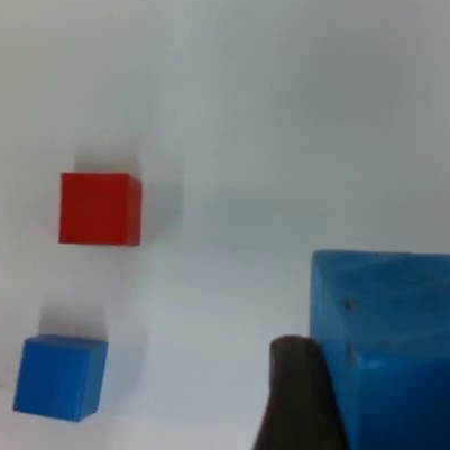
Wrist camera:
Would a ruler show the small red cube as wider than 0.9in?
(A) Yes
(B) No
Answer:
(A) Yes
Estimate the distance between the camera and the small red cube.
(A) 12in
(B) 20in
Answer:
(A) 12in
